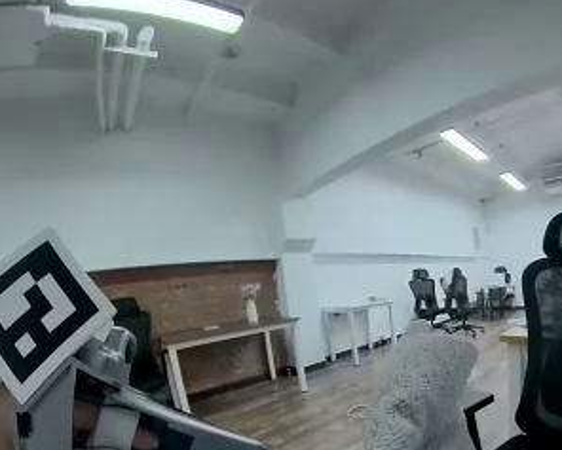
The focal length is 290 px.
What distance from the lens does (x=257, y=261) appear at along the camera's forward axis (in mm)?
3424

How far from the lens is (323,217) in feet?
12.620

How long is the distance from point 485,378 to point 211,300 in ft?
9.365

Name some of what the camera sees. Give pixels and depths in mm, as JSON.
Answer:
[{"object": "cloth", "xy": [412, 388], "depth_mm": 85}]

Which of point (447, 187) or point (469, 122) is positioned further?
point (447, 187)

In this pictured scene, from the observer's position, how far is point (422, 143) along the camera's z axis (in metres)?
4.126

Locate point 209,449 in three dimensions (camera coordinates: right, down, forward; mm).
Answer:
(-48, 114, 132)

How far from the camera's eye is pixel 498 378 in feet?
5.599

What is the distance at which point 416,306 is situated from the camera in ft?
14.020

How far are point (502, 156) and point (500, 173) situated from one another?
35.2 cm

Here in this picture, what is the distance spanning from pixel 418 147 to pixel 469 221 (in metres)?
2.600

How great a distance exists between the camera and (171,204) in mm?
3103

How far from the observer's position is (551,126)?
11.075 feet

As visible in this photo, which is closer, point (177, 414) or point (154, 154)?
point (177, 414)

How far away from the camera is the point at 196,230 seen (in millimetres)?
3138

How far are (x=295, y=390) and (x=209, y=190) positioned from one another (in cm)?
223.7

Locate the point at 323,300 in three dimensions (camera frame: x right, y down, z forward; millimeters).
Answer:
(515, 957, 3617)

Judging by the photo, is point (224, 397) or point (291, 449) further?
point (224, 397)
